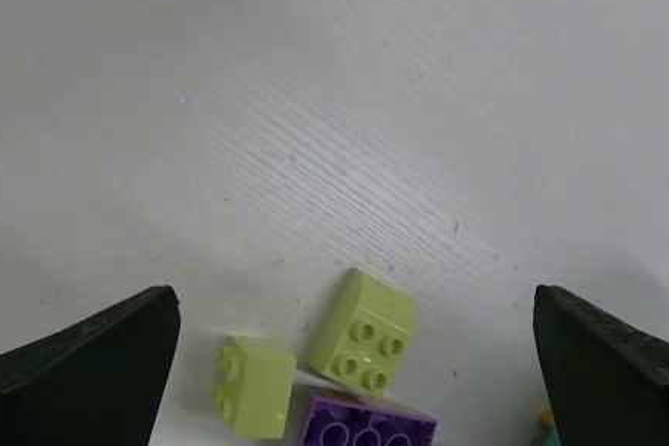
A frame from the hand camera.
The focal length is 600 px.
**If I put my fingers on the left side of the smaller yellow-green lego at pixel [256, 370], from the camera's view, are they between the smaller yellow-green lego at pixel [256, 370] and the purple lego at pixel [375, 440]?
(1) yes
(2) no**
2

**Turn the picture a full 360 degrees. Is the purple lego at pixel [375, 440] now to the right or left of the smaller yellow-green lego at pixel [256, 370]?
(1) right
(2) left**
1

**If this image were a map with north pointing down, which of the smaller yellow-green lego at pixel [256, 370] or the purple lego at pixel [375, 440] would lie further north?
(1) the purple lego
(2) the smaller yellow-green lego**
1

